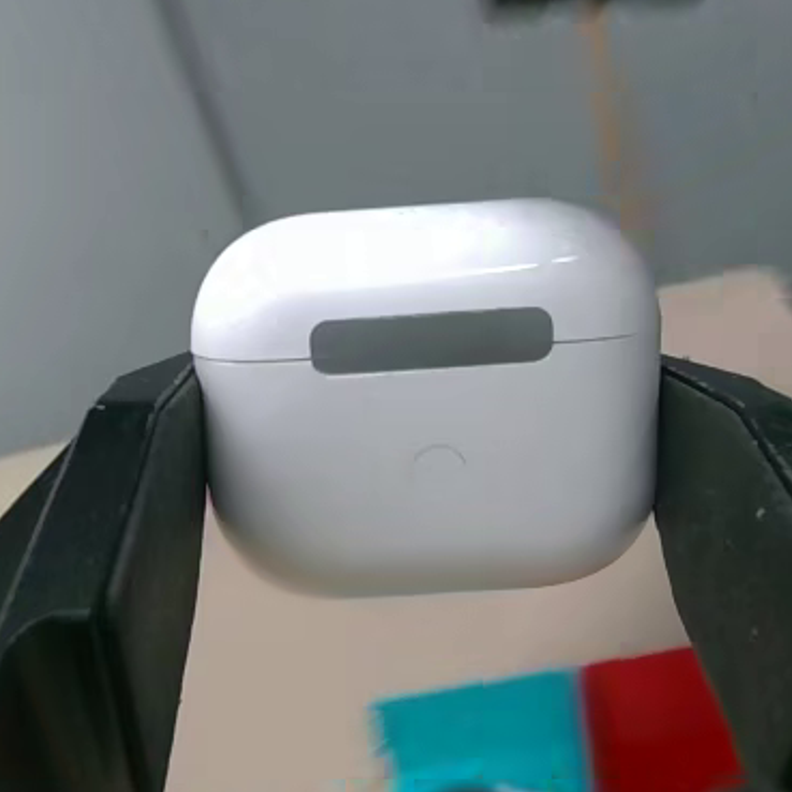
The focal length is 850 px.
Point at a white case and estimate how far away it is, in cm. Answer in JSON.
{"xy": [428, 380], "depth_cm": 8.8}
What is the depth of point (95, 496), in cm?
6.8
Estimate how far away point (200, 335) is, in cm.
9.0
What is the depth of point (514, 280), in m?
0.09
